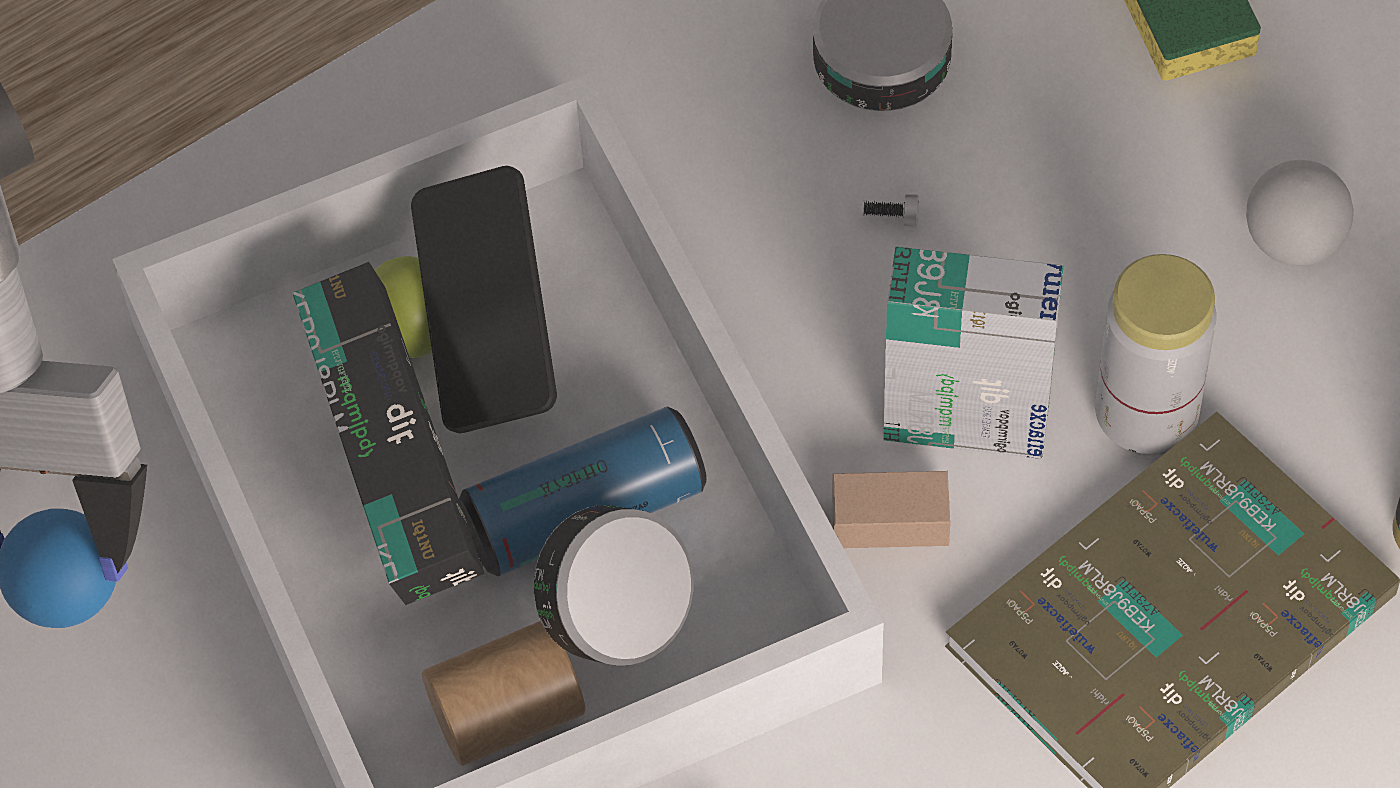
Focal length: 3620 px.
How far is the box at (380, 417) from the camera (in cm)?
212.6
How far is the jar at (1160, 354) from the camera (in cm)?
201.5
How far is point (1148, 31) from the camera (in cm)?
221.2
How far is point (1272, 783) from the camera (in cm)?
198.2
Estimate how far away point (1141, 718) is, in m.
1.983
